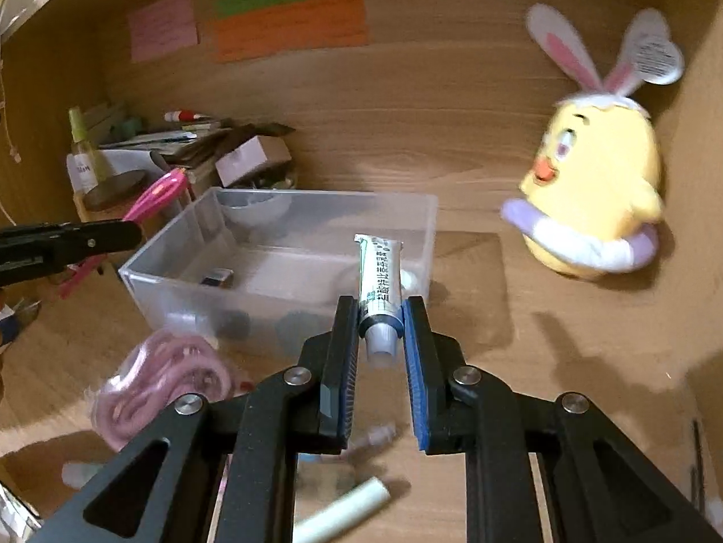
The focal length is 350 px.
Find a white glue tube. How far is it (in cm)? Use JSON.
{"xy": [381, 325], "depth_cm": 11.4}
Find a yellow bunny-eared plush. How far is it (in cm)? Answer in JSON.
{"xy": [594, 175], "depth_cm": 24.8}
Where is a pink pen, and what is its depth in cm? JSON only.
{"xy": [168, 189], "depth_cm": 21.3}
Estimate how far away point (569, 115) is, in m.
0.274
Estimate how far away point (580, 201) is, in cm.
25.7
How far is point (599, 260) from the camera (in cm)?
23.7
